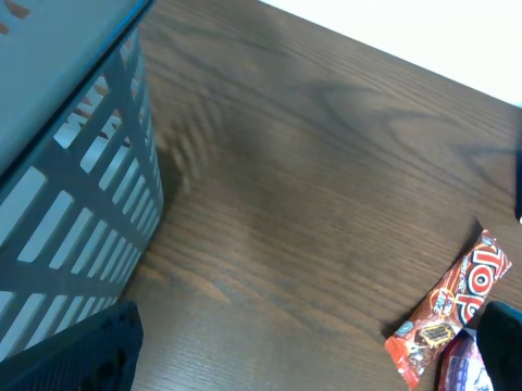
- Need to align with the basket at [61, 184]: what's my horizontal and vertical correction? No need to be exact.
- 97 mm to the left and 16 mm up
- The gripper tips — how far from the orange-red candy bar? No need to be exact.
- 298 mm
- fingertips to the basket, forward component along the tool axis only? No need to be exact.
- 55 mm
